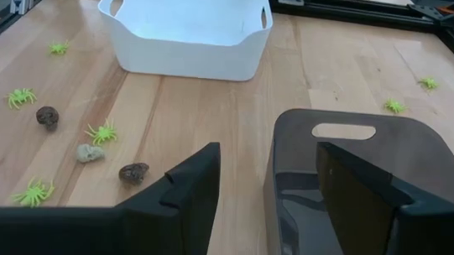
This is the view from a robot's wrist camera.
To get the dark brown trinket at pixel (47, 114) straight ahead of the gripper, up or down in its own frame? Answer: down
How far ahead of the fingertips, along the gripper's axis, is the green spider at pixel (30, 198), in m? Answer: 0.08
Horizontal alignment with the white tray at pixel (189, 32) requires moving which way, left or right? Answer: left
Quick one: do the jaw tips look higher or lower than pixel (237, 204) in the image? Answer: Higher
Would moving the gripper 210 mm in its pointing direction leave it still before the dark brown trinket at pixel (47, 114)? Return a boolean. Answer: False
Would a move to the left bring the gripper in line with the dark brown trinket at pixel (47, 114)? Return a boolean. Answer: True
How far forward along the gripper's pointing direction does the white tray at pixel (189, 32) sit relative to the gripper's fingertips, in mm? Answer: 340
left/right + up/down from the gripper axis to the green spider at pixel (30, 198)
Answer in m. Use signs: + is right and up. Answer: -0.18, -0.09
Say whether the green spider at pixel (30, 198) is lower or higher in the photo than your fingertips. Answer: Lower
